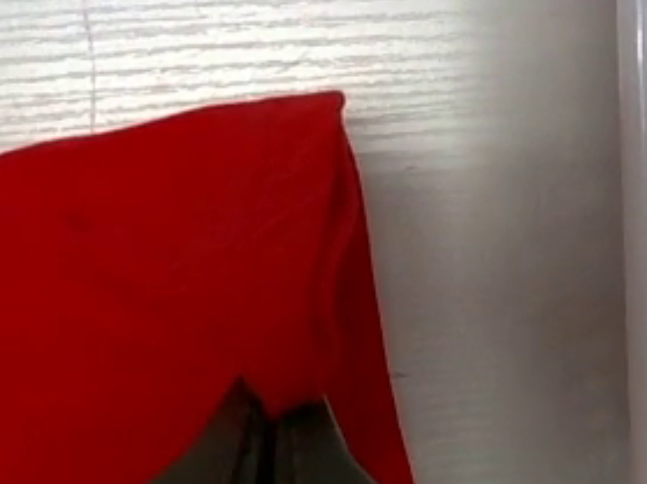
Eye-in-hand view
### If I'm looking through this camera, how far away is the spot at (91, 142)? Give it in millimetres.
239 millimetres

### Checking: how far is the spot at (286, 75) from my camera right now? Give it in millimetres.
240 millimetres

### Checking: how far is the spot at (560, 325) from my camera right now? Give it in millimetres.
246 millimetres

